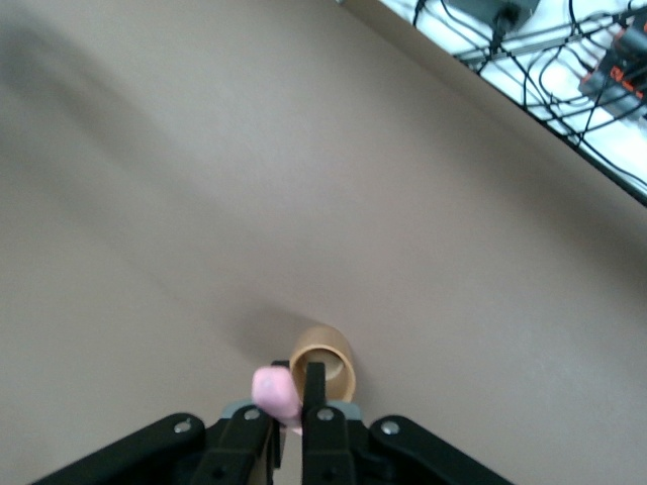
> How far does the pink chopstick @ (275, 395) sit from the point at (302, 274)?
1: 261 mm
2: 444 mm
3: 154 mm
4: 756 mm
2: 444 mm
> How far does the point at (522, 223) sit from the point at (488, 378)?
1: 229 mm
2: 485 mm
1: 229 mm
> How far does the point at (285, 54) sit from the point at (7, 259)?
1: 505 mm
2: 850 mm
1: 505 mm
